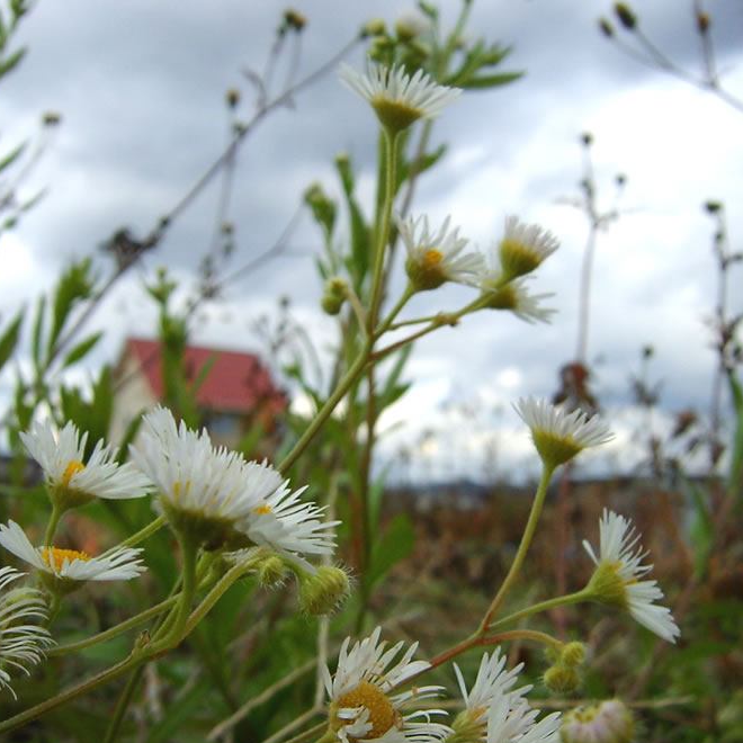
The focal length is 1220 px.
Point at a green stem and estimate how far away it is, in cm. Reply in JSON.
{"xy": [384, 229], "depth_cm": 22.8}
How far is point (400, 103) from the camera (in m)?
0.242
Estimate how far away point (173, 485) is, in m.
0.188
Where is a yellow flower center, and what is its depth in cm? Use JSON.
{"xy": [374, 708], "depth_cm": 20.0}
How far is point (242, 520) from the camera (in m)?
0.188
